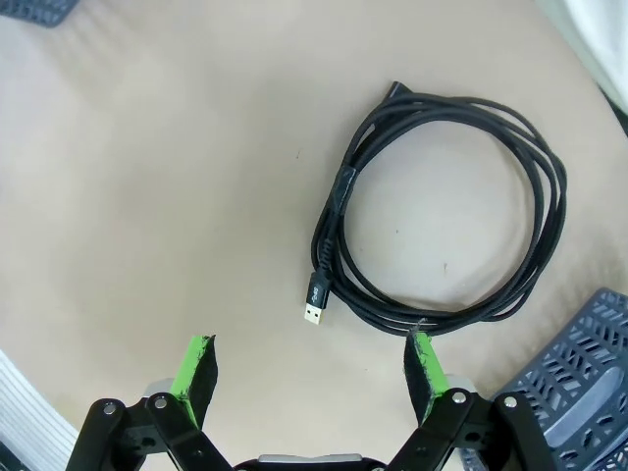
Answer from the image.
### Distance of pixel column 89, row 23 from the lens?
20.3 cm

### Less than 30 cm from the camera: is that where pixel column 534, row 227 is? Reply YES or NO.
YES

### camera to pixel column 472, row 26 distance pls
20.1 cm

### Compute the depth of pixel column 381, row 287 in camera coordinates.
24.3 cm

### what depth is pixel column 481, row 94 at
21.2 cm

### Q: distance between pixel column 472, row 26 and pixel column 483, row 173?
10.9 cm

